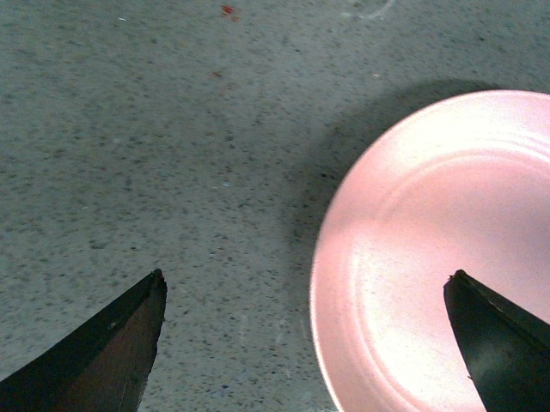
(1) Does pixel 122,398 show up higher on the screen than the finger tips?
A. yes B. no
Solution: B. no
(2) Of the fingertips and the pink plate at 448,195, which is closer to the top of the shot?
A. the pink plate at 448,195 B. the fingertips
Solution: A. the pink plate at 448,195
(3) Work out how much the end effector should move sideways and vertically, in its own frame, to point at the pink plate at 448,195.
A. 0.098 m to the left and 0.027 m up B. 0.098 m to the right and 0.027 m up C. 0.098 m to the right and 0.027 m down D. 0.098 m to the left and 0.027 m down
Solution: C. 0.098 m to the right and 0.027 m down
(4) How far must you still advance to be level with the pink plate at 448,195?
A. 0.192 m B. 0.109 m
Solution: B. 0.109 m
